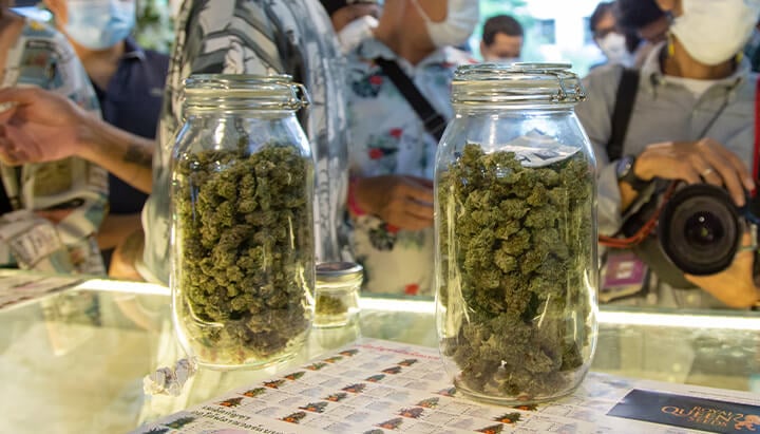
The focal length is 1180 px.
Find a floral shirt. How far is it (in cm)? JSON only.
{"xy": [395, 155], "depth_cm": 170.0}
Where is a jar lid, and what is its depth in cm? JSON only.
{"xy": [516, 85], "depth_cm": 85.9}
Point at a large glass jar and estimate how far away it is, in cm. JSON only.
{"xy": [514, 234], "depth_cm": 84.0}
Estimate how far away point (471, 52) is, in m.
1.72
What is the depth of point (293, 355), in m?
0.98
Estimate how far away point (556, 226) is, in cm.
85.0
